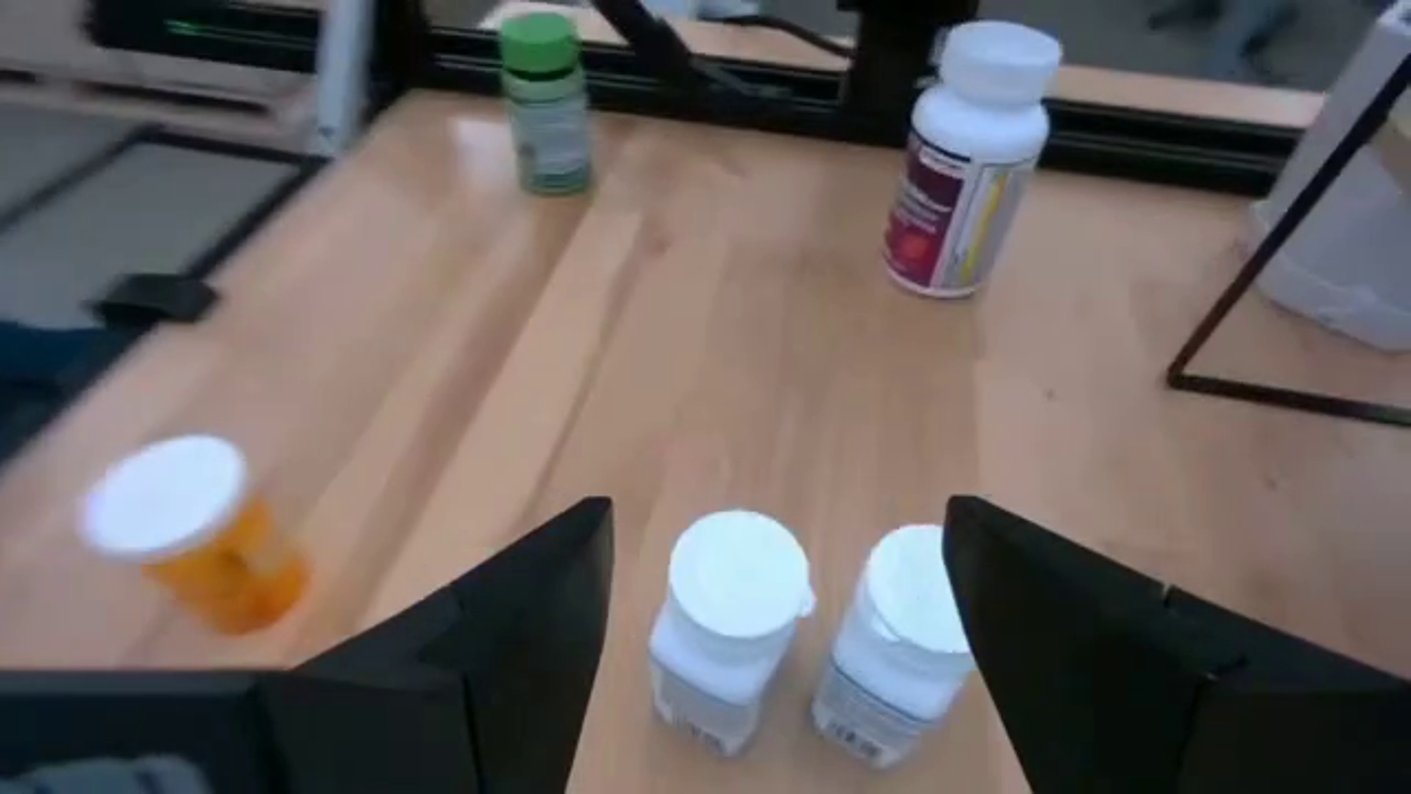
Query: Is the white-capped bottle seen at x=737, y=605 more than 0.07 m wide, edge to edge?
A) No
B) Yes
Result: A
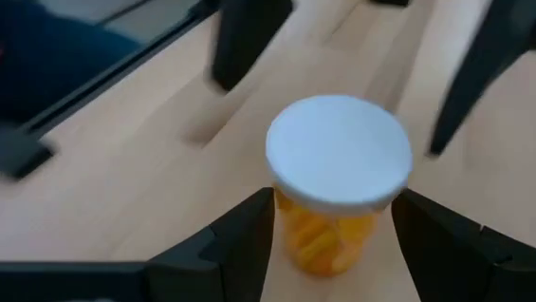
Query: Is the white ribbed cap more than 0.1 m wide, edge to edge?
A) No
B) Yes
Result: A
